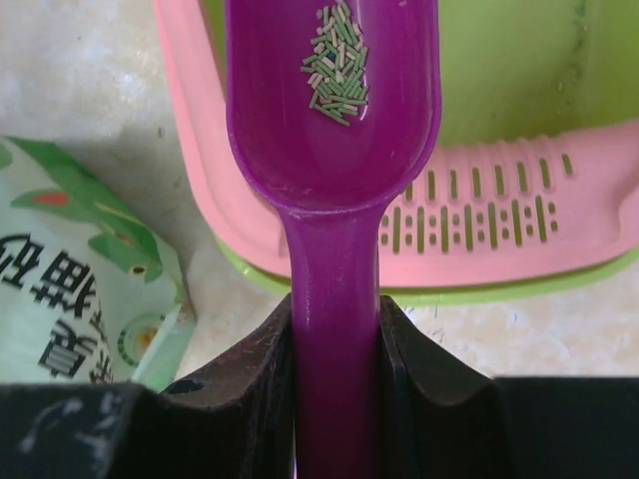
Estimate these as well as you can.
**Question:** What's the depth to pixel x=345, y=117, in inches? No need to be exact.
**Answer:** Around 4 inches.

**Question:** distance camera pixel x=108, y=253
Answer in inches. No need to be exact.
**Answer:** Maybe 10 inches.

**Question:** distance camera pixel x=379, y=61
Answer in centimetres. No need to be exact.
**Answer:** Estimated at 11 centimetres.

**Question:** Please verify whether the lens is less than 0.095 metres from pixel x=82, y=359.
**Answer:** No

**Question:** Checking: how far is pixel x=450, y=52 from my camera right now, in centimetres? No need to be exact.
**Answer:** Roughly 29 centimetres.

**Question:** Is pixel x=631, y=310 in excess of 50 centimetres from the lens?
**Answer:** No

